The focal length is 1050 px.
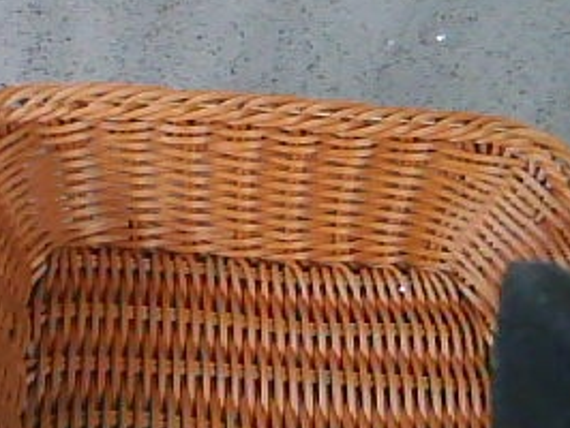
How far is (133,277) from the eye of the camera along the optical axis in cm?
40.9

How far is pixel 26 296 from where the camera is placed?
389mm

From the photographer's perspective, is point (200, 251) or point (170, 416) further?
point (200, 251)

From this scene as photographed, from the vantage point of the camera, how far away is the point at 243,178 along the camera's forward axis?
0.404 metres

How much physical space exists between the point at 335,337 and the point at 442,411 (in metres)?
0.046

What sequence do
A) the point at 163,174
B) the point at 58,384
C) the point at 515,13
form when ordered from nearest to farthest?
the point at 58,384
the point at 163,174
the point at 515,13

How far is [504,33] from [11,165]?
289 mm

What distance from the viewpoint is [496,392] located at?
0.113 m

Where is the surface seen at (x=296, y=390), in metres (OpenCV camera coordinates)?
(0.004, 0.063, 0.389)

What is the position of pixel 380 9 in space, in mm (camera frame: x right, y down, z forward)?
(51, -108, 549)

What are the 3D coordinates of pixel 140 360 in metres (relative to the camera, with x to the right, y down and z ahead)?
(-0.052, 0.052, 0.386)

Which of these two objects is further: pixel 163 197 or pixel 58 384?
pixel 163 197

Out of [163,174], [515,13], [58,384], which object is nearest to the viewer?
[58,384]

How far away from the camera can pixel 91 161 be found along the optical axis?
0.392 meters

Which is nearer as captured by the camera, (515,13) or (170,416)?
(170,416)

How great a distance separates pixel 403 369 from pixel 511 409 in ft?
0.976

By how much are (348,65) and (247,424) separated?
20.6cm

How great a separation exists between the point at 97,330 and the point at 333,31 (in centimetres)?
21.8

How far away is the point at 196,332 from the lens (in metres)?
0.399

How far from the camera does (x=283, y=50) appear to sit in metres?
0.515

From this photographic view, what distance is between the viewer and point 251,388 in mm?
387

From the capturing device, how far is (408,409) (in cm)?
39.5

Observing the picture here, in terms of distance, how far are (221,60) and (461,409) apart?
0.200 metres
